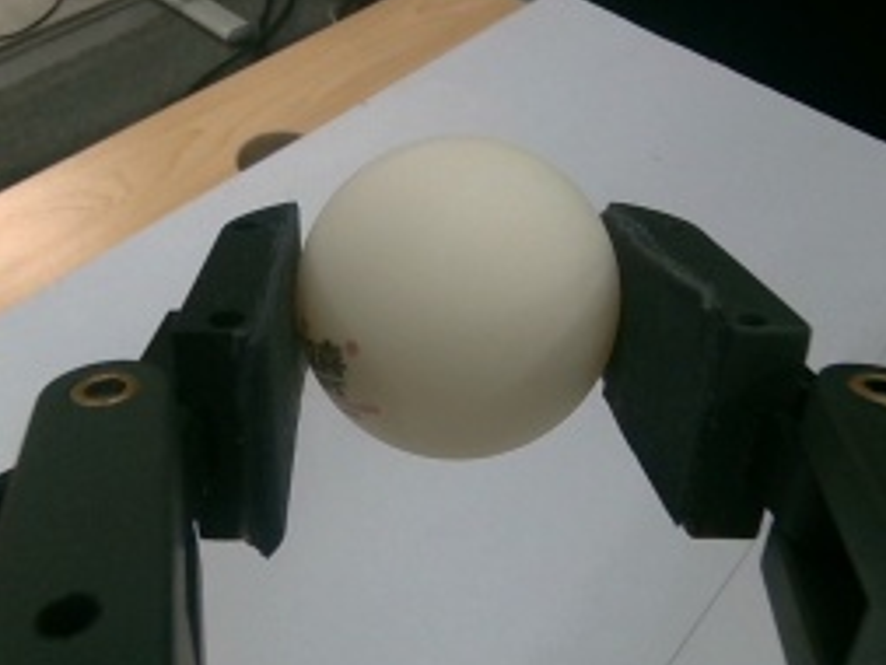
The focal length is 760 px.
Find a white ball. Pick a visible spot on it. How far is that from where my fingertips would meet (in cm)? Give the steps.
Where the fingertips would meet: pixel (435, 299), depth: about 10.8 cm
White ball: pixel (457, 260), depth: about 9.8 cm
Forward = object depth - fingertip depth = 9.8 - 10.8 = -1.0 cm
Right of the fingertips: about 0.2 cm
Down from the fingertips: about -0.5 cm
Distance = sqrt(forward^2 + right^2 + down^2) = sqrt((-1.0)^2 + 0.2^2 + (-0.5)^2) = 1.1 cm
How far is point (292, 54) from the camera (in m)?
0.522
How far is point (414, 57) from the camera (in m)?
0.524
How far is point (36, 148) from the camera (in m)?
1.477
